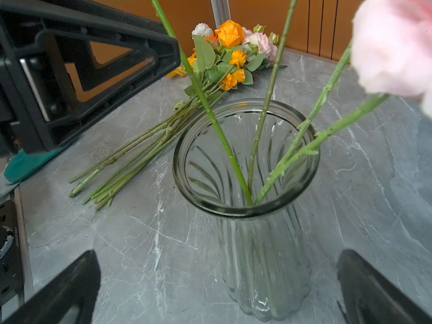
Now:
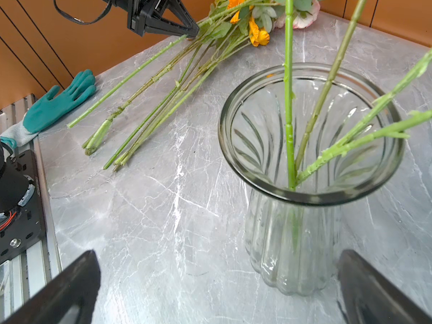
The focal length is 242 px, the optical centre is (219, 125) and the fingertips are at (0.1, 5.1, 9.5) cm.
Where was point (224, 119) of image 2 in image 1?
[178, 153]
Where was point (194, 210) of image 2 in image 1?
[174, 245]
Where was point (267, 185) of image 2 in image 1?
[213, 205]
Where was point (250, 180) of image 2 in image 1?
[196, 202]
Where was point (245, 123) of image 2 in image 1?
[200, 155]
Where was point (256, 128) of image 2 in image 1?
[211, 158]
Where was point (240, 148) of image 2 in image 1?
[194, 176]
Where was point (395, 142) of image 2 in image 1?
[312, 159]
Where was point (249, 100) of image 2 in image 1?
[202, 135]
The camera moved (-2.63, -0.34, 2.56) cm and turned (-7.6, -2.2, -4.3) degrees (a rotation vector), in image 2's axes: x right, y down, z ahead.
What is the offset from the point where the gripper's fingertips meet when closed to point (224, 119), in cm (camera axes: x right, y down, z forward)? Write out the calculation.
Match in image 1: (178, 153)
Lens distortion: small
With the camera's turn undone = (178, 153) rotated by (7.6, 2.2, 4.3) degrees = (187, 118)
Parallax in x = 187 − 224 = -37 px
Pixels from centre = 187 − 219 = -32 px
Depth = (focal length × move right − pixels from centre × move ahead) / parallax = (242 × (-2.63) − (-32) × 2.56) / (-37) = (-636.46 − (-81.92)) / (-37) = -554.54 / (-37) = 15.0 cm
Right of the camera = (x − centre x) × depth / focal length = (224 − 219) × 15.0 / 242 = 0.3 cm
Down from the camera = (y − centre y) × depth / focal length = (119 − 125) × 15.0 / 242 = -0.4 cm
Offset = (right, down, depth) − fingertips = (0.3, -0.4, 15.0) − (0.1, 5.1, 9.5) = (0.2, -5.5, 5.5) cm
Between the fingers? no
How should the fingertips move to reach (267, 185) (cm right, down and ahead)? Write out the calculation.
Match in image 1: (213, 205)
Lens distortion: small
With the camera's turn undone = (213, 205) rotated by (7.6, 2.2, 4.3) degrees = (218, 170)
Parallax in x = 218 − 267 = -49 px
Pixels from centre = 218 − 219 = -1 px
Depth = (focal length × move right − pixels from centre × move ahead) / parallax = (242 × (-2.63) − (-1) × 2.56) / (-49) = (-636.46 − (-2.56)) / (-49) = -633.9 / (-49) = 12.9 cm
Right of the camera ≈ 2.6 cm
Down from the camera ≈ 3.0 cm
Offset = (right, down, depth) − fingertips = (2.6, 3.0, 12.9) − (0.1, 5.1, 9.5) = (2.5, -2.1, 3.4) cm
Between the fingers? no
